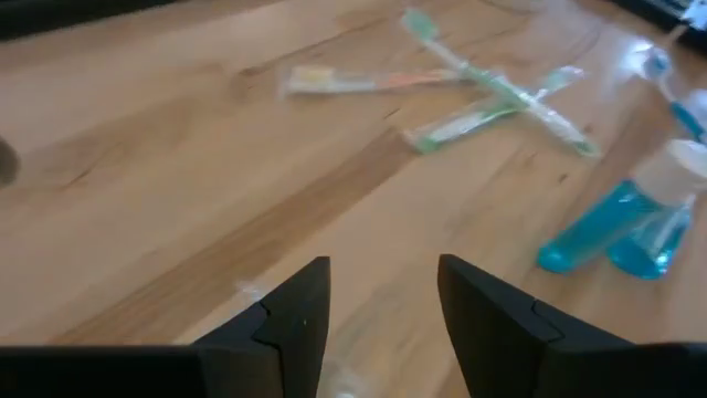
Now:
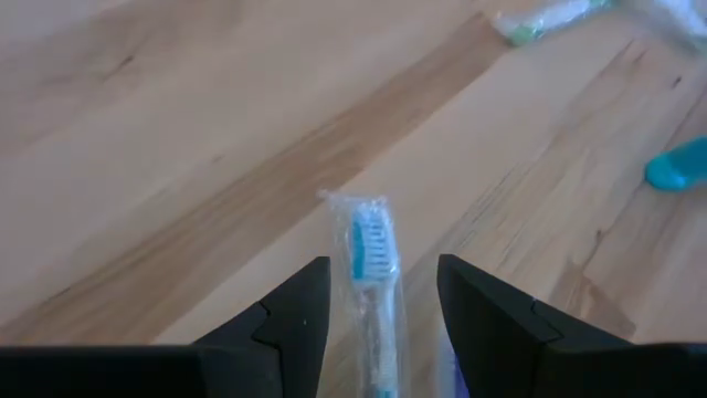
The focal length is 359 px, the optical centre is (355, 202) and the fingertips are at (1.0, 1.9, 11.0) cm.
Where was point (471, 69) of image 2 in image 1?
[381, 173]
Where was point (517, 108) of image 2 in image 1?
[421, 204]
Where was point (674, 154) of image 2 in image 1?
[561, 238]
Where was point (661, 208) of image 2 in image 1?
[553, 287]
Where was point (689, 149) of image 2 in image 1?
[575, 231]
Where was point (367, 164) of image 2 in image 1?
[284, 255]
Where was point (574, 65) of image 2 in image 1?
[473, 167]
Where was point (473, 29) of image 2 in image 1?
[385, 141]
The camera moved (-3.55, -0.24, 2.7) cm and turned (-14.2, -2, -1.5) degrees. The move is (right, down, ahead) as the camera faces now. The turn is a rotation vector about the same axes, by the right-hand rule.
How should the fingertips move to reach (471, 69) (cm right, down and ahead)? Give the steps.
Match in image 1: (381, 173)
Lens distortion: small
With the camera's turn undone = (381, 173) rotated by (14.2, 2, 1.5) degrees = (397, 80)
Parallax in x = 397 − 471 = -74 px
Pixels from centre = 397 − 355 = 42 px
Depth = (focal length × move right − pixels from centre × move ahead) ÷ parallax = (359 × (-3.55) − 42 × 2.7) ÷ (-74) = (-1274.45 − 113.4) ÷ (-74) = -1387.85 ÷ (-74) = 18.8 cm
Right of the camera = (x − centre x) × depth ÷ focal length = (471 − 355) × 18.8 ÷ 359 = 6.1 cm
Down from the camera = (y − centre y) × depth ÷ focal length = (69 − 202) × 18.8 ÷ 359 = -7.0 cm
Offset = (right, down, depth) − fingertips = (6.1, -7.0, 18.8) − (1.0, 1.9, 11.0) = (5.1, -8.9, 7.8) cm
Between the fingers? no
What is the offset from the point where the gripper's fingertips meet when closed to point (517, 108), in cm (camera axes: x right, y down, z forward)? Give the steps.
Match in image 1: (421, 204)
Lens distortion: small
With the camera's turn undone = (421, 204) rotated by (14.2, 2, 1.5) degrees = (437, 115)
Parallax in x = 437 − 517 = -80 px
Pixels from centre = 437 − 355 = 82 px
Depth = (focal length × move right − pixels from centre × move ahead) ÷ parallax = (359 × (-3.55) − 82 × 2.7) ÷ (-80) = (-1274.45 − 221.4) ÷ (-80) = -1495.85 ÷ (-80) = 18.7 cm
Right of the camera = (x − centre x) × depth ÷ focal length = (517 − 355) × 18.7 ÷ 359 = 8.4 cm
Down from the camera = (y − centre y) × depth ÷ focal length = (108 − 202) × 18.7 ÷ 359 = -4.9 cm
Offset = (right, down, depth) − fingertips = (8.4, -4.9, 18.7) − (1.0, 1.9, 11.0) = (7.4, -6.8, 7.7) cm
Between the fingers? no
